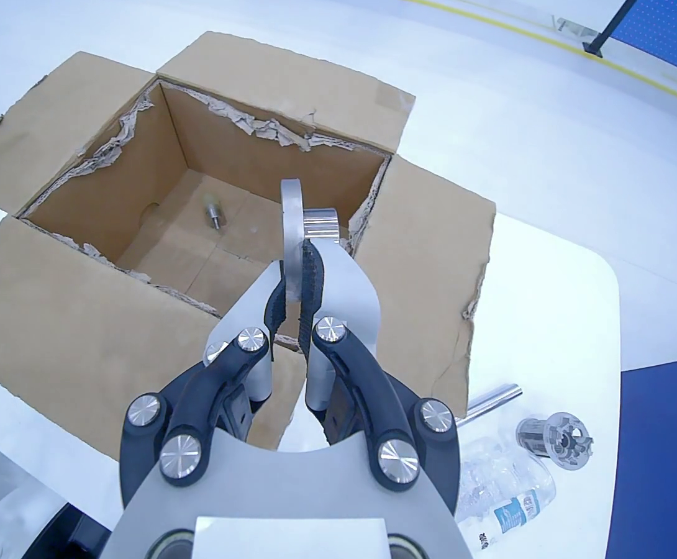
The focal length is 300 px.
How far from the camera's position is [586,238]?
1.396 metres

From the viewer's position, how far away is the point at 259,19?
1691mm

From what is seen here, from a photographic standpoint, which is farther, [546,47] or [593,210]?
[546,47]

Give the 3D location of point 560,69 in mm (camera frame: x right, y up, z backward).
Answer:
(1539, 1434, -1958)

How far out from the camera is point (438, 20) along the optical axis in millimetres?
1971

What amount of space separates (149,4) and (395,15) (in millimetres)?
1696

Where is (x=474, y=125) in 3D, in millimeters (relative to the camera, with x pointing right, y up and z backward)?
(727, 825, -1582)

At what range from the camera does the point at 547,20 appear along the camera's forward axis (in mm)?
2113

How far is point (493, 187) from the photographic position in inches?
55.90

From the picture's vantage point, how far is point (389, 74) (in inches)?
64.72

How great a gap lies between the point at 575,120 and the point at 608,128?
24.0 cm

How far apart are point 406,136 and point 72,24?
226.9 cm

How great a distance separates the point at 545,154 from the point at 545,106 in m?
0.446

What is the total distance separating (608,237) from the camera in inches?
56.05

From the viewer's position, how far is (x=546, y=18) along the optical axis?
6.895 feet
